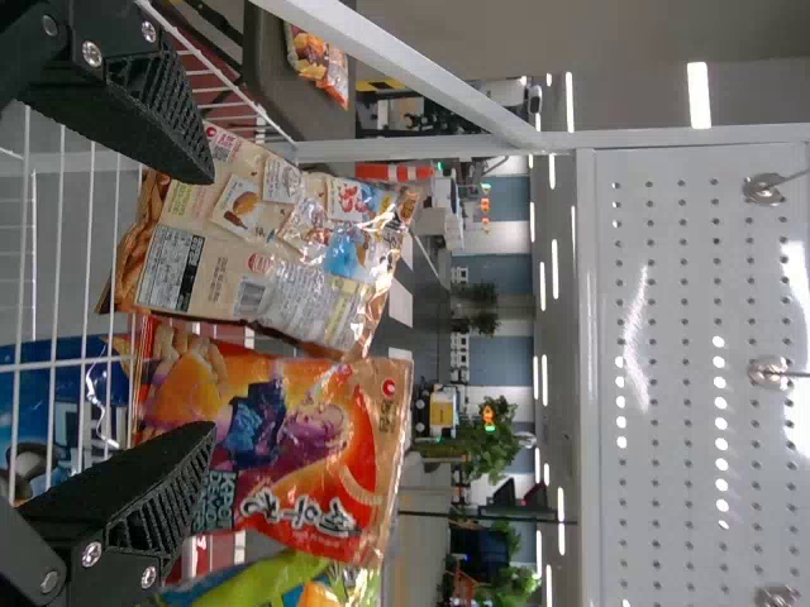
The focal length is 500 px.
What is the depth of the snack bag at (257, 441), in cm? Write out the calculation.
Real span ~ 20.7 cm
Edge pixels: (136, 422), (401, 465)
Span in the image = sqrt((401 - 136)**2 + (465 - 422)**2) = 268 px
Depth = focal length * real span / span in the image = 500 * 20.7 / 268 = 38.6 cm
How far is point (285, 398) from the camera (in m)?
0.380
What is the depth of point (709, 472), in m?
0.394
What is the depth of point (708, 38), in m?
2.084
